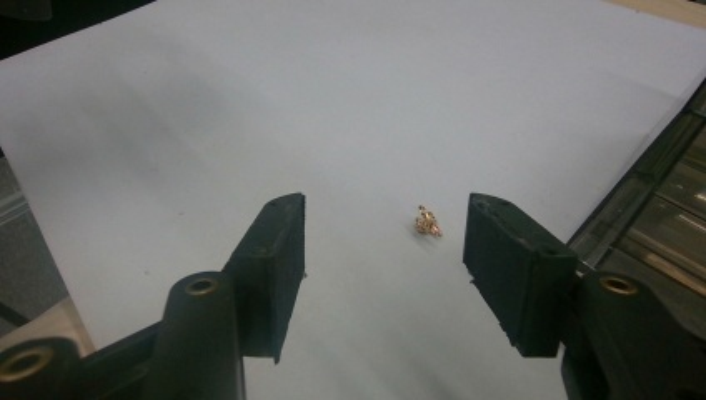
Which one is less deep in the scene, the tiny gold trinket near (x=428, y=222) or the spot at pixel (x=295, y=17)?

The tiny gold trinket near (x=428, y=222)

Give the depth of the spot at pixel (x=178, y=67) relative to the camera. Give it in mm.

344mm

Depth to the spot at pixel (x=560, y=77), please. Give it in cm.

30.2cm

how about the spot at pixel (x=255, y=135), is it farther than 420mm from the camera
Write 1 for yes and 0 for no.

0

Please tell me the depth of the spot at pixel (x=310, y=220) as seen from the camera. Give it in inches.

9.0in

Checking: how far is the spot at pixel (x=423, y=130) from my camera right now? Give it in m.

0.273m

